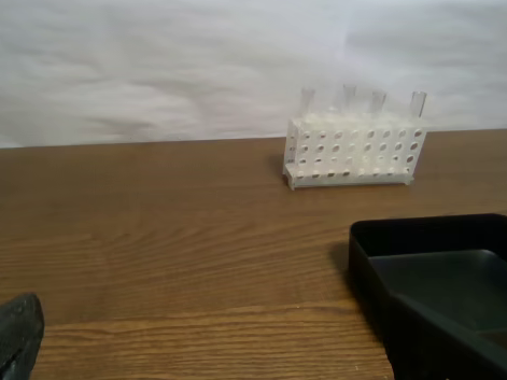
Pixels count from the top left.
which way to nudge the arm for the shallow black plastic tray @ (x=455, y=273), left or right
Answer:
right
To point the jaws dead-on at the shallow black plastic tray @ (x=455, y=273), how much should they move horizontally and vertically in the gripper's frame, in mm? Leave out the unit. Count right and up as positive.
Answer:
(232, -157)
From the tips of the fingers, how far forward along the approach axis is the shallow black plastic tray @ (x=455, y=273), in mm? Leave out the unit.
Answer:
215
